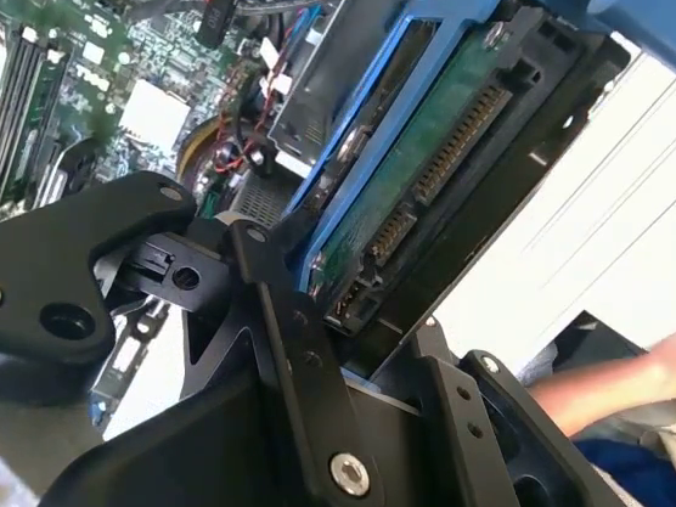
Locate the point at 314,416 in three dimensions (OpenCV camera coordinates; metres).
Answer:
(-0.003, 0.023, 0.068)

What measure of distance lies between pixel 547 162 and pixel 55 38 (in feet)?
1.308

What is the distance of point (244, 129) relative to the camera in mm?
340

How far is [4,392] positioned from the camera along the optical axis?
59 mm

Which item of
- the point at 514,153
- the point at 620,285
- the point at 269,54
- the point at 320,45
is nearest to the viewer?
the point at 514,153

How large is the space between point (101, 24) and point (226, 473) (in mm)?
394

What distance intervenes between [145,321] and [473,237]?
1.262 ft

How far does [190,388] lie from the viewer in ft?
0.312

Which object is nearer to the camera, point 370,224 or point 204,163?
point 370,224

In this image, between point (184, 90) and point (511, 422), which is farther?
point (184, 90)

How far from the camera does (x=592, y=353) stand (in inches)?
29.08

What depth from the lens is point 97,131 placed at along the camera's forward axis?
1.289ft

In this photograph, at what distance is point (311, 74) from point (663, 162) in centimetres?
35.6

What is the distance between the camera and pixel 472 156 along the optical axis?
93mm

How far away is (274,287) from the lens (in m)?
0.093

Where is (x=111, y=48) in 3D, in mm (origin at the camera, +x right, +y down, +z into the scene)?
(-175, -158, 365)

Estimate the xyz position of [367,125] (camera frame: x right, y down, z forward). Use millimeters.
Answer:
(9, -38, 145)

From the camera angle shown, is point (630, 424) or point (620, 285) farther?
point (630, 424)

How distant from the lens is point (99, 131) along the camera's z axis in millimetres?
393

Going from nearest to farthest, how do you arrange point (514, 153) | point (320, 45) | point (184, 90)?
1. point (514, 153)
2. point (320, 45)
3. point (184, 90)

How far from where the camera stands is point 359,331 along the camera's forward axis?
0.353 feet

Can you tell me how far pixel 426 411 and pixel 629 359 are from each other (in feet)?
2.483

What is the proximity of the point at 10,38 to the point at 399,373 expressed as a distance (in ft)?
1.351
